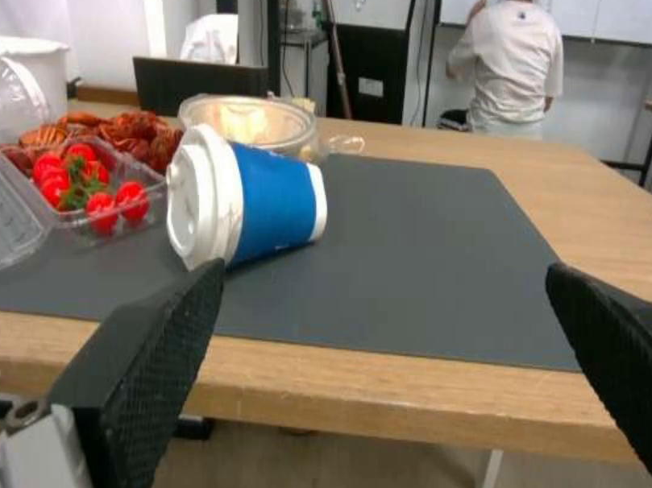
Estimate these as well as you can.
[request] How far into the scene is the surface at 520,3, counting from the camera? Give it in inches.
[reply] 70.0 in
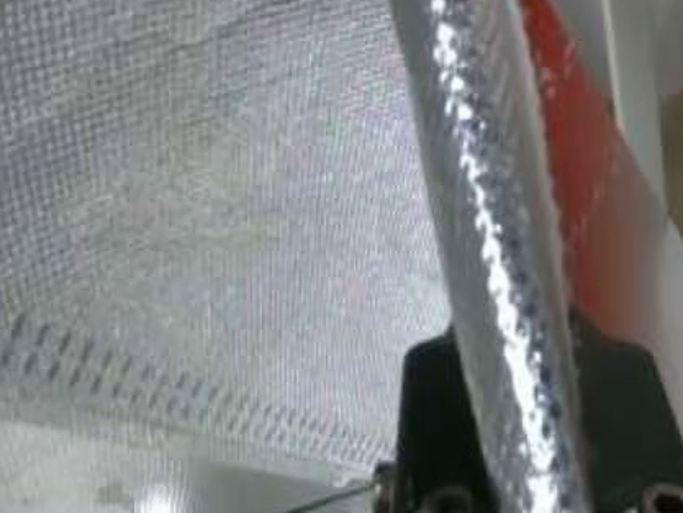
[request] How far into the scene is the surface at 244,172, counting from the camera? Give it in inches.
[reply] 7.4 in
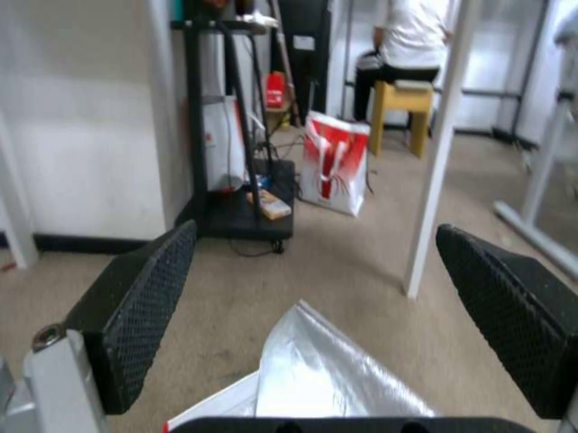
[request] How far into the scene is the surface at 83,95, counting from the camera? Give it in inches.
[reply] 32.1 in
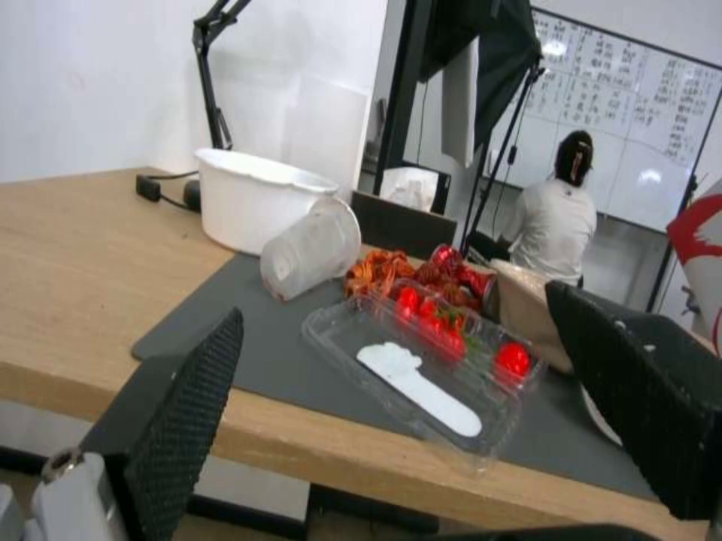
[request] How far into the scene is the surface at 581,141, counting from the camera? Give it in inches.
[reply] 78.3 in
